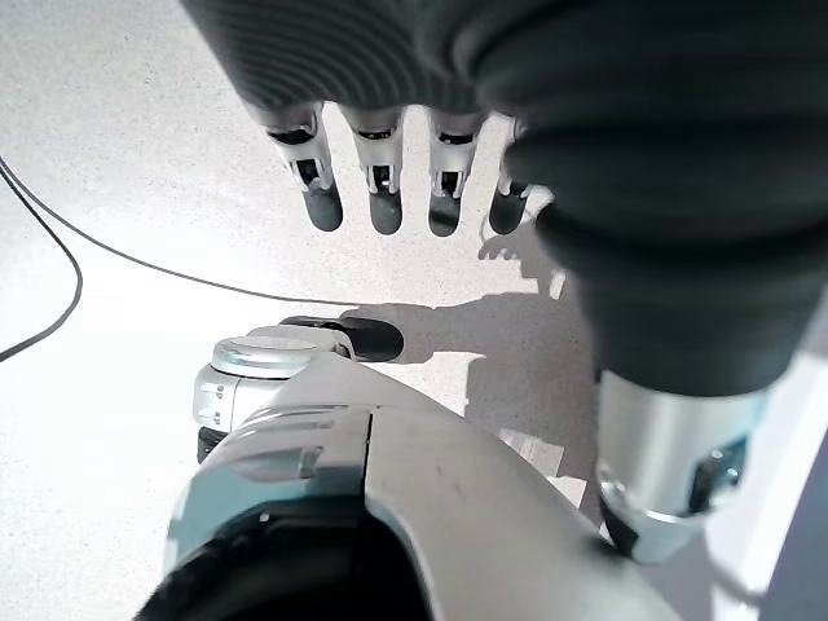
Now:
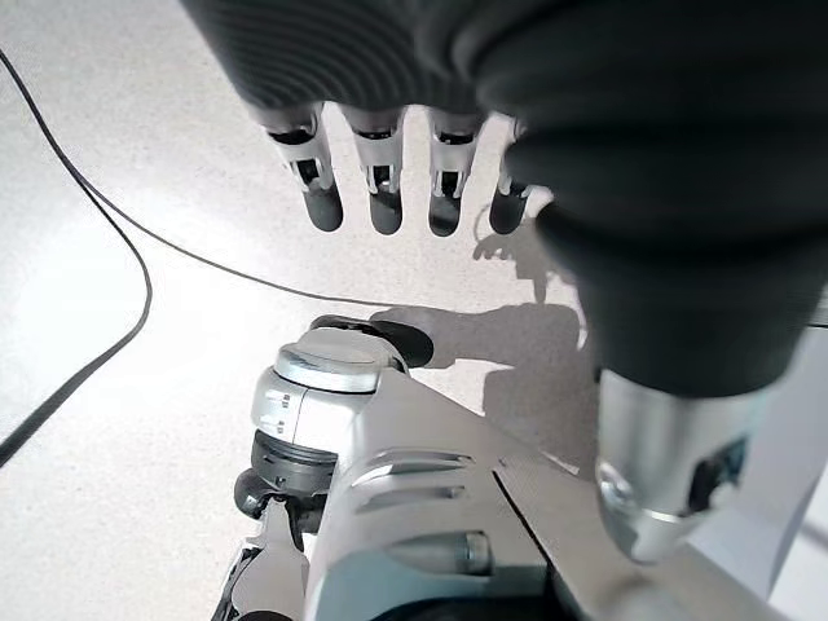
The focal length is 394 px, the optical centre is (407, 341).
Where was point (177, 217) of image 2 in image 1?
[133, 233]
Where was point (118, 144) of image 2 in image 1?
[69, 167]
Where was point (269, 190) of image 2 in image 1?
[222, 198]
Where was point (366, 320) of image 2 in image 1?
[335, 318]
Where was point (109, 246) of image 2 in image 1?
[68, 268]
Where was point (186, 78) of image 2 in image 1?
[131, 96]
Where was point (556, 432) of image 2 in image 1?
[538, 415]
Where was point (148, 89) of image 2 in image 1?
[94, 111]
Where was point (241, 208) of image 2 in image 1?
[196, 219]
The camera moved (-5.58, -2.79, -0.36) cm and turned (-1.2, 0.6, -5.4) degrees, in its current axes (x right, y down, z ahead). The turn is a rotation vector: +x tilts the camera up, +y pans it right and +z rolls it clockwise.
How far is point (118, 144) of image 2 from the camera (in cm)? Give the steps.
Match in image 1: (69, 167)
Lens distortion: small
Corrected for the turn = (69, 167) rotated by (1.2, -0.6, 5.4) degrees = (77, 123)
Disparity in x = 77 − 118 = -41 px
Pixels from centre = 77 − 407 = -330 px
Depth = (focal length × move right − pixels from centre × move ahead) / disparity = (394 × (-5.58) − (-330) × (-0.36)) / (-41) = (-2198.52 − 118.8) / (-41) = -2317.32 / (-41) = 56.5 cm
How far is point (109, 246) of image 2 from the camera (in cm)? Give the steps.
Match in image 1: (68, 268)
Lens distortion: small
Corrected for the turn = (68, 268) rotated by (1.2, -0.6, 5.4) degrees = (68, 226)
Disparity in x = 68 − 109 = -41 px
Pixels from centre = 68 − 407 = -339 px
Depth = (focal length × move right − pixels from centre × move ahead) / disparity = (394 × (-5.58) − (-339) × (-0.36)) / (-41) = (-2198.52 − 122.04) / (-41) = -2320.56 / (-41) = 56.6 cm
